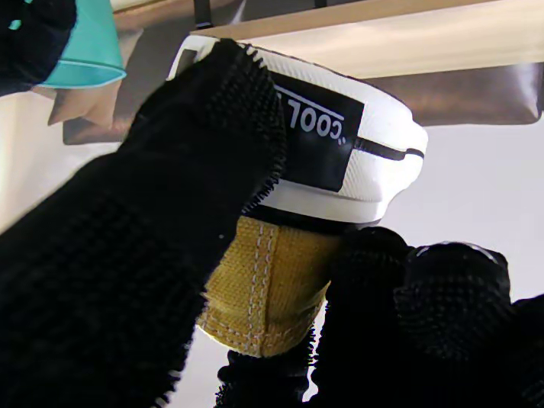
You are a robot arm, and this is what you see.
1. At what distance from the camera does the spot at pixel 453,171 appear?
46.6 cm
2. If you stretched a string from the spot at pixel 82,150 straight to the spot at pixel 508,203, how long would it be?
71.9 cm
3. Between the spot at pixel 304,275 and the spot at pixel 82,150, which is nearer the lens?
The spot at pixel 304,275
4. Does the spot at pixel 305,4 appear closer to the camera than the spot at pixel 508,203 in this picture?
No
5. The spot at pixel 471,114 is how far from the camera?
45.0 cm
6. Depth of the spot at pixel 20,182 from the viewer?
91.6 cm
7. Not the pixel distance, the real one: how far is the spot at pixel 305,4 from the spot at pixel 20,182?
66.9 cm
